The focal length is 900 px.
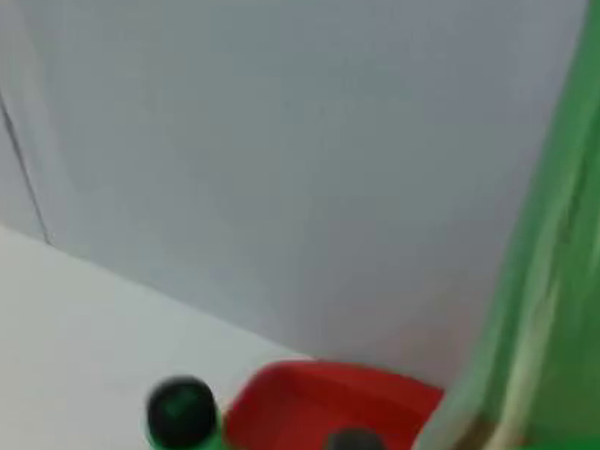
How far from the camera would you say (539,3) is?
38.2 cm

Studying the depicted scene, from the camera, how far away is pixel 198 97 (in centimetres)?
53.1

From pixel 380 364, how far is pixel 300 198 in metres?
0.148

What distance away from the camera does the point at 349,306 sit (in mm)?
606

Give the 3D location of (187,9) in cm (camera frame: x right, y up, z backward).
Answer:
(-6.0, 11.5, -48.3)

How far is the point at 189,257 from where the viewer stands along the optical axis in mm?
667

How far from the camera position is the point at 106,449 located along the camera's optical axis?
0.614 metres

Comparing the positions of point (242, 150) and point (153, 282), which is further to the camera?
point (153, 282)

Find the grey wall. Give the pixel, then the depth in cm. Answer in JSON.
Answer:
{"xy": [300, 88], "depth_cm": 48.4}

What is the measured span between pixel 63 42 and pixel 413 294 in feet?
0.876

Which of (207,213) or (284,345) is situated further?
(284,345)

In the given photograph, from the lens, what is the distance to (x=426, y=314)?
56.8 cm

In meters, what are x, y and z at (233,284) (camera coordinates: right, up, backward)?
(-0.049, -0.044, -0.661)

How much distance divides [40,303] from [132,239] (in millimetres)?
93

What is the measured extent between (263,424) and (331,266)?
5.01 inches

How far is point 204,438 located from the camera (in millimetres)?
377

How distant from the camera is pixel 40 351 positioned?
67.3 centimetres

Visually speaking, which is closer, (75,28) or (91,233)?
(75,28)
